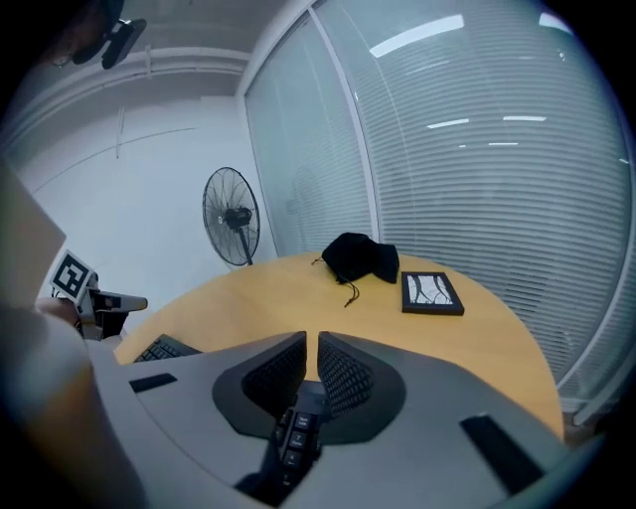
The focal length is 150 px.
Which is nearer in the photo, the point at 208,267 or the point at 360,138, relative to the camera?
the point at 360,138

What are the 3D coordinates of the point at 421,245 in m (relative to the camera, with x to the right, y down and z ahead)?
(0.436, -0.039, 0.558)

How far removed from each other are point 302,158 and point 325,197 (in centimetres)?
30.7

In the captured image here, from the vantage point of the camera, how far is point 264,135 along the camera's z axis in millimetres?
1020

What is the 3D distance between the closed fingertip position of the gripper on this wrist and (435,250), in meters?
0.64

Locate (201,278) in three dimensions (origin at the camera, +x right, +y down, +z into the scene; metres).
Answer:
(-1.088, 0.228, 1.183)

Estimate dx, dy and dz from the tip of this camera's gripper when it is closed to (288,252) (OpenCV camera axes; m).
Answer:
(-0.257, -0.074, 1.221)

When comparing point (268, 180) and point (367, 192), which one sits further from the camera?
point (268, 180)

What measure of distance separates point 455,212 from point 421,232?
15.4 centimetres

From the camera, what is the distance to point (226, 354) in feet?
0.20

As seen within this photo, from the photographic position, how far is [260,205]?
1.38m

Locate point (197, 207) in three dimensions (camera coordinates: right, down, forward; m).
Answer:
(-1.113, -0.434, 1.130)

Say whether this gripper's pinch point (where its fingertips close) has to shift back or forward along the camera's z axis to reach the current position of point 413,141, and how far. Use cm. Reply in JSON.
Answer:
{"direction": "forward", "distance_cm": 33.3}

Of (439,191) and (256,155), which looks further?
(256,155)

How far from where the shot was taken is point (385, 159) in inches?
21.51

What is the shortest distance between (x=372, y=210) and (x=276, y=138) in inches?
35.75

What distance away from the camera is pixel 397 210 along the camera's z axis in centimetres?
59.0

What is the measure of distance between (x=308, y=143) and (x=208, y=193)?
0.96 meters

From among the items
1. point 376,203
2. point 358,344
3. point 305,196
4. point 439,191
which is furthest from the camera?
point 305,196

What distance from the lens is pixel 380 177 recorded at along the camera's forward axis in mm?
591

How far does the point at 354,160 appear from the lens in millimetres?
641

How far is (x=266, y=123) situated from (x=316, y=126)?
22.98 inches

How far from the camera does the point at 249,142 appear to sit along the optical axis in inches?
49.62

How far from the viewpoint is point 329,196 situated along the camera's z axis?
821 mm

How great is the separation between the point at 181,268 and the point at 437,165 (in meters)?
1.85

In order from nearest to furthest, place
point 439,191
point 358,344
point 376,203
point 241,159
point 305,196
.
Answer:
point 358,344 < point 439,191 < point 376,203 < point 305,196 < point 241,159

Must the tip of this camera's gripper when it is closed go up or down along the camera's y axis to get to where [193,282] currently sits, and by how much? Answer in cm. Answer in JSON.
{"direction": "down", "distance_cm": 21.0}
